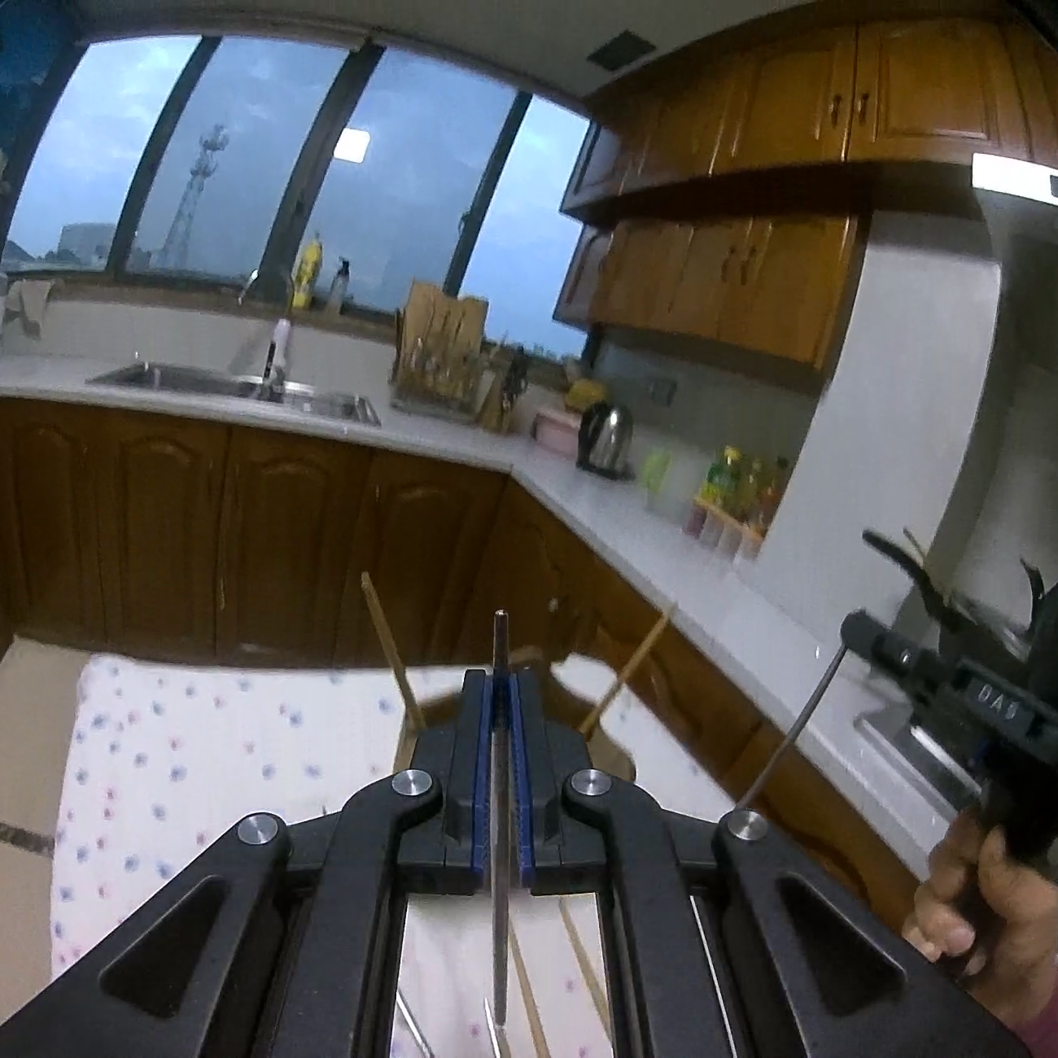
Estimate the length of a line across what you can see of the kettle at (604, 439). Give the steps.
True span ~ 15.5 cm
Edge pixels: (579, 436), (630, 442)
Apparent span = sqrt((630 - 579)**2 + (442 - 436)**2) = 51 px
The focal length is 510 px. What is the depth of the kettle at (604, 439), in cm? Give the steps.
Distance from the camera = focal length * true span / apparent span = 510 * 15.5 / 51 = 155.0 cm
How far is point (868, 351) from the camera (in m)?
0.686
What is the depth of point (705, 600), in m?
0.724
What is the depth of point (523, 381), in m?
1.522
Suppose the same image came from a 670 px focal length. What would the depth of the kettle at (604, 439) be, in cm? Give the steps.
Distance from the camera = focal length * true span / apparent span = 670 * 15.5 / 51 = 203.6 cm
